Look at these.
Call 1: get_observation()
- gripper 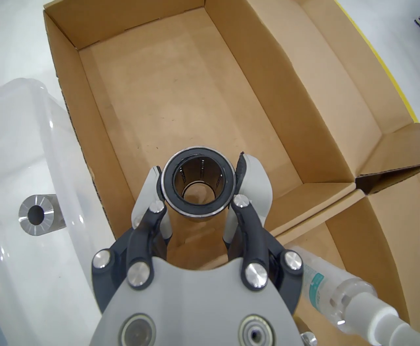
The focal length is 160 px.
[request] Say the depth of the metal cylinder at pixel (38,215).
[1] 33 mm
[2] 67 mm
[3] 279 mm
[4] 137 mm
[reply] 4
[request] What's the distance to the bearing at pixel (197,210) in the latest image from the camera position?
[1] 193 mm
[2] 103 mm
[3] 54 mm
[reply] 2
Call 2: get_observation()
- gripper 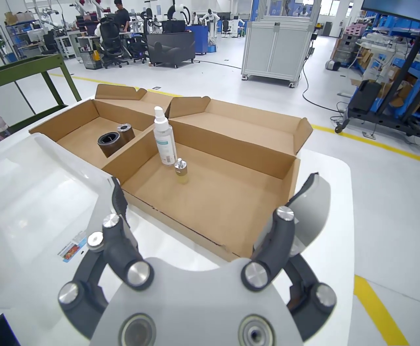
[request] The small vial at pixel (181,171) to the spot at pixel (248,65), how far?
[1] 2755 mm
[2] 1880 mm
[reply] 1
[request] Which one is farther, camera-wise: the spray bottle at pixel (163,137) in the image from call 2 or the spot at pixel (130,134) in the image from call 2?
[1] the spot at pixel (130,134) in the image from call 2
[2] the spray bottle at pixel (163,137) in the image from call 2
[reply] 1
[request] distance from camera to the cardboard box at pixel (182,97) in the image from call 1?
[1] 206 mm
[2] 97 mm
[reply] 1
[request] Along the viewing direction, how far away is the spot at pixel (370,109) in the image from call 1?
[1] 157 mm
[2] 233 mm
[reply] 2
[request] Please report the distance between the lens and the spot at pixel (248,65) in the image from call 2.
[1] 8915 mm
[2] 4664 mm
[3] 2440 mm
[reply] 3
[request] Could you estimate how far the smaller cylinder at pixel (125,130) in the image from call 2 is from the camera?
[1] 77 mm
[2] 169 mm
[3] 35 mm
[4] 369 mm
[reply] 4
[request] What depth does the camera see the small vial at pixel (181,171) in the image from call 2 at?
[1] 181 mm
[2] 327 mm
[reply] 2
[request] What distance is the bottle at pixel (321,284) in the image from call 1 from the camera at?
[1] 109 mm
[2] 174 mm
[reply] 1
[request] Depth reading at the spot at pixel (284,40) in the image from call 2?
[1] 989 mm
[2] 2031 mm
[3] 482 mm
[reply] 2
